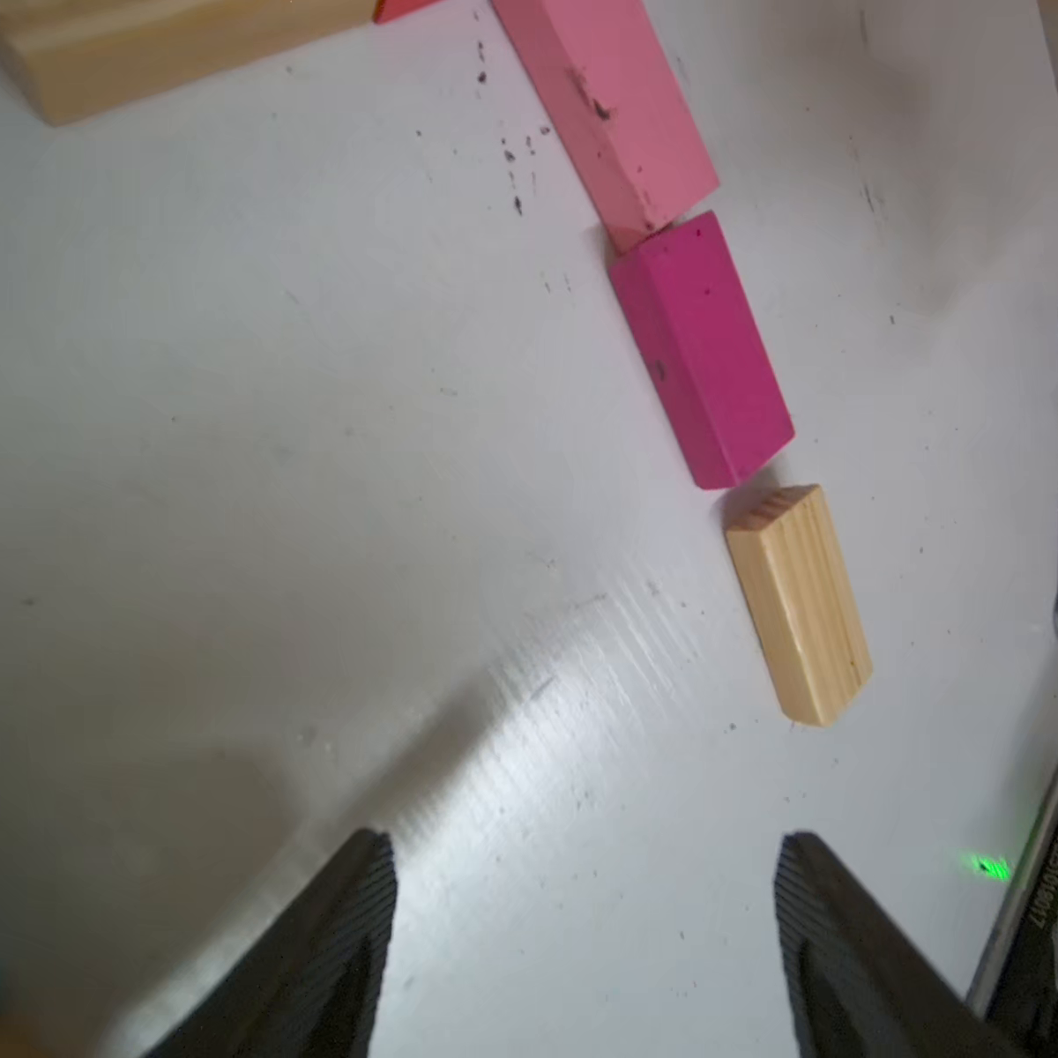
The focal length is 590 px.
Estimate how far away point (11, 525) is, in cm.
8.6
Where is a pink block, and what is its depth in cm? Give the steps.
Pixel: (676, 277)
Edges: (658, 235), (756, 471)
Size in the image = sqrt((756 - 658)**2 + (471 - 235)**2) = 256 px
Physical size ~ 6.0 cm
Depth = focal length * physical size / size in the image = 590 * 6.0 / 256 = 13.8 cm
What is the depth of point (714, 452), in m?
0.15
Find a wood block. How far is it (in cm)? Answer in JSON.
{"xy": [782, 541], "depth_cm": 16.0}
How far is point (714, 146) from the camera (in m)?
0.17
